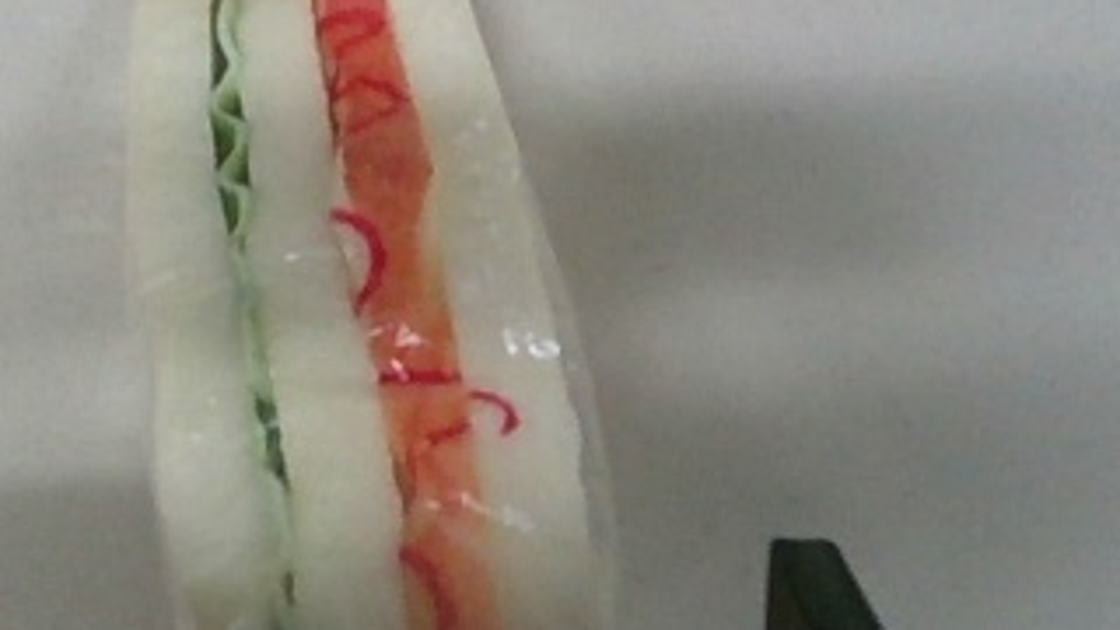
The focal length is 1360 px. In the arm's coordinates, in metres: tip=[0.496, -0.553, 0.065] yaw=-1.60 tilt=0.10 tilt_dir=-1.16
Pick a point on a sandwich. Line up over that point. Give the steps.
Sandwich: pixel (362, 460)
Spot straight below the gripper: (384, 561)
Gap right in the picture ≈ -0.002 m
Gap up in the picture ≈ 0.019 m
Picture right, in the arm's axes = (cos(yaw), sin(yaw)) = (cos(-1.60), sin(-1.60)) = (-0.029, -1.000)
Picture up, in the arm's axes = (-sin(yaw), cos(yaw)) = (1.000, -0.029)
Move = gap right × picture right + gap up × picture up = -0.002 × (-0.029, -1.000) + 0.019 × (1.000, -0.029) = (0.019, 0.001) m
New position = tip + move = (0.496, -0.553) + (0.019, 0.001) = (0.515, -0.552) m
Length of the move = √(0.019² + 0.001²) = 0.019 m
Lined up before the move (within 0.02 m)? 0.019 < 0.02, so yes
